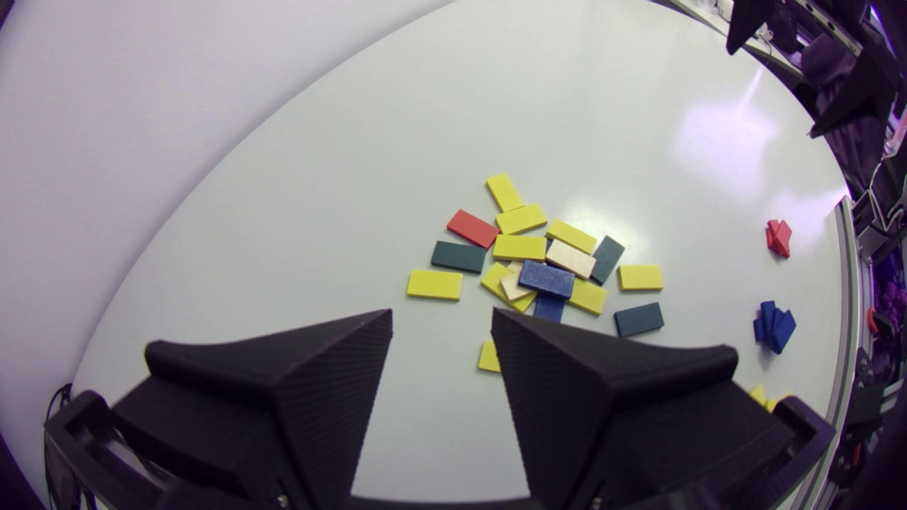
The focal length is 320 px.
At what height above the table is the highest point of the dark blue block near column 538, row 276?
around 16 millimeters
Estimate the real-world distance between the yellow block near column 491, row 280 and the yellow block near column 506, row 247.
around 31 millimeters
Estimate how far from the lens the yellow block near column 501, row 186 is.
around 291 millimeters
